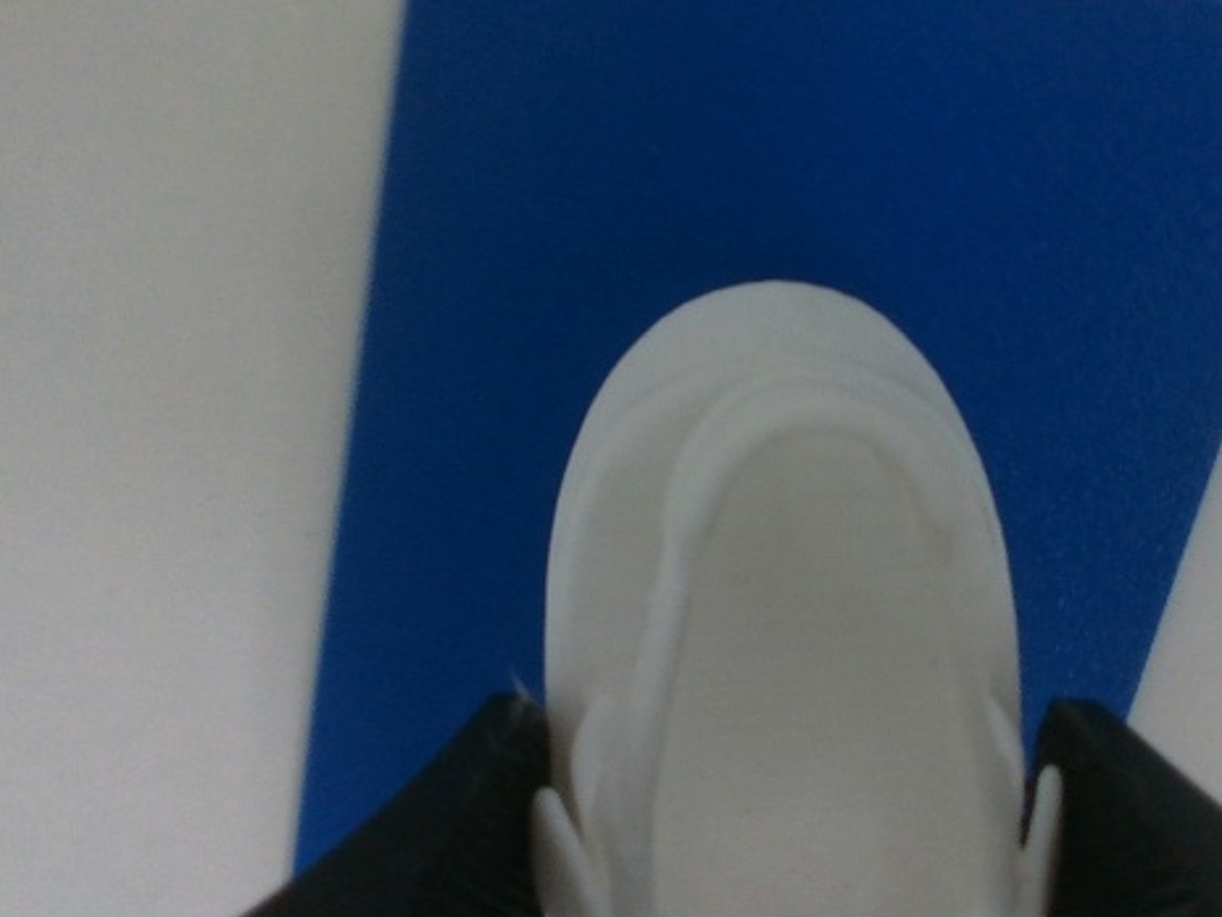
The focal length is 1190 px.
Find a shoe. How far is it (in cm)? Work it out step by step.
Location: (780, 807)
Endpoints: (546, 615), (1012, 615)
Size in the image = 1012 - 546 = 466 px
Physical size ≈ 5.5 cm
Depth = focal length · physical size / size in the image = 1190 · 5.5 / 466 = 14.0 cm
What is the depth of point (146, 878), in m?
0.163
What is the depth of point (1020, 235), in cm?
13.2
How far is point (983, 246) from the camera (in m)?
0.133
